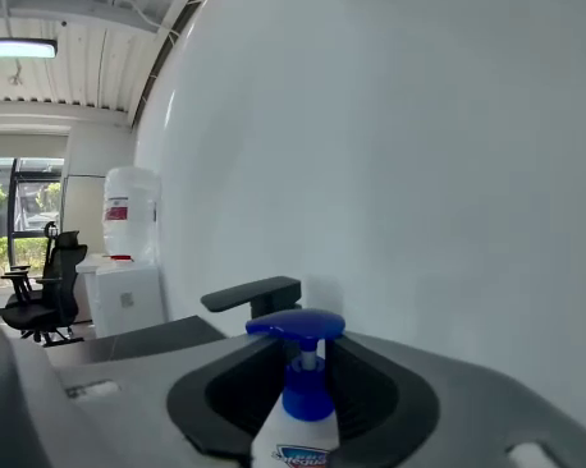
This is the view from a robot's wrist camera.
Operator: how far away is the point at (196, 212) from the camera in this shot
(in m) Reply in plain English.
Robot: The point at (196, 212) is at a depth of 0.477 meters.
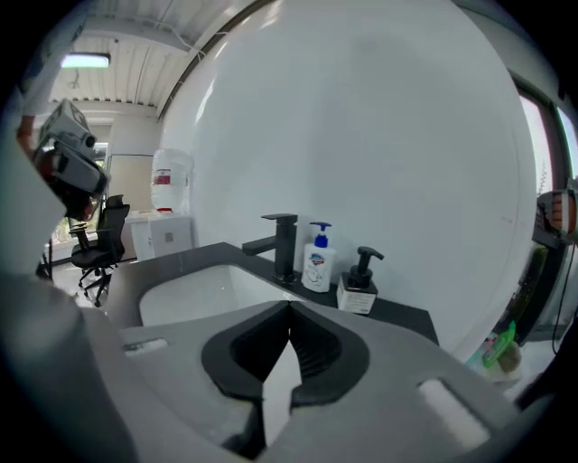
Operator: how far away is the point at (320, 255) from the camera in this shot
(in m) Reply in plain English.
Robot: The point at (320, 255) is at a depth of 0.291 meters.
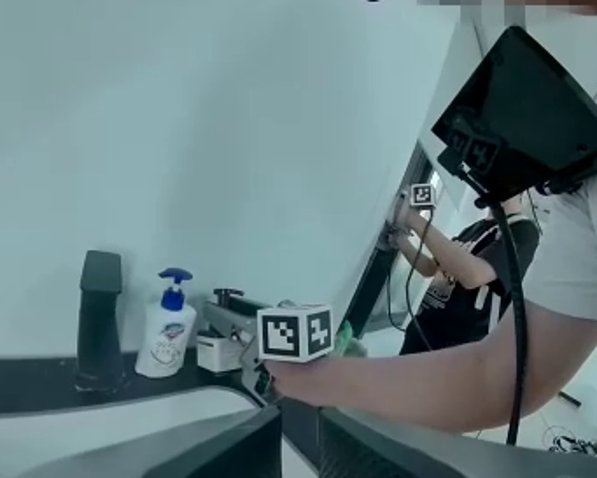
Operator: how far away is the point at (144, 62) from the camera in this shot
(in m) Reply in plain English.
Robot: The point at (144, 62) is at a depth of 0.286 meters.
